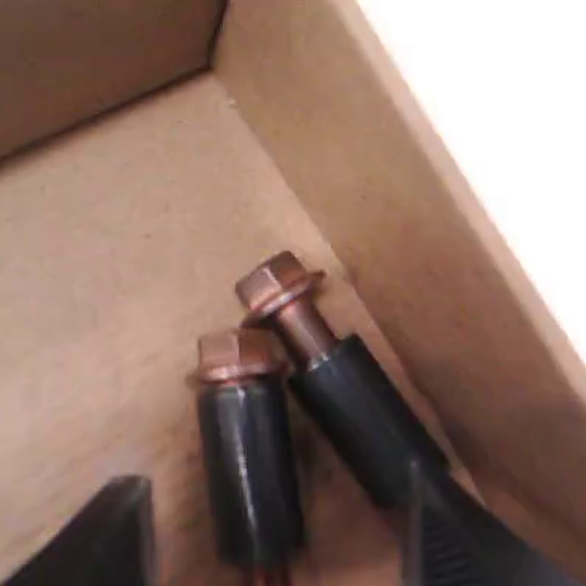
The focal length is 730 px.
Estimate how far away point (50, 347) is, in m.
0.152
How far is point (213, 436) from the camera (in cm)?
14.2
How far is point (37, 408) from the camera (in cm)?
15.0
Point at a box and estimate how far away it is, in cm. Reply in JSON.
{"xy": [46, 180], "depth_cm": 15.8}
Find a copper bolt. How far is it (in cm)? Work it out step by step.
Position in the image: (276, 293)
Edge pixels: (272, 258), (303, 364)
Span in pixels = √((303 - 272)² + (364 - 258)²) = 110 px
Real span ≈ 2.4 cm
Distance = focal length × real span / span in pixels = 730 × 2.4 / 110 = 15.9 cm
